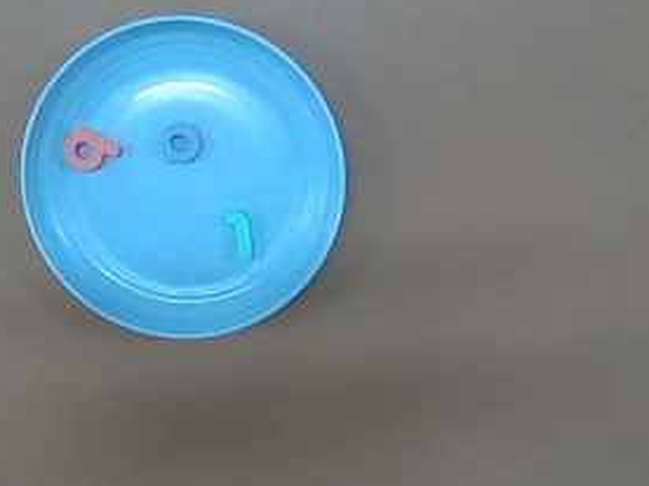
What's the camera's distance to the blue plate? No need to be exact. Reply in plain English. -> Its depth is about 568 mm.
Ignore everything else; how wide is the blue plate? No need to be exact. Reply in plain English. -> Something like 196 mm.
